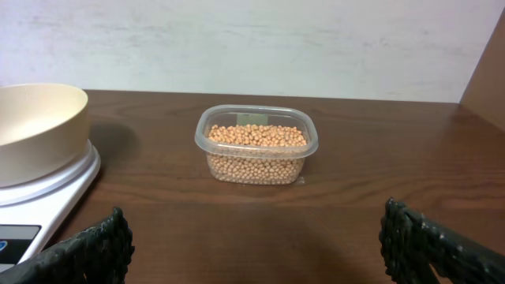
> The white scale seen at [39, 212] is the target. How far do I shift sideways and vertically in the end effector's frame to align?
Left: 22.4 centimetres / down: 10.9 centimetres
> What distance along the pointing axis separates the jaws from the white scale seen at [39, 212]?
13.9 centimetres
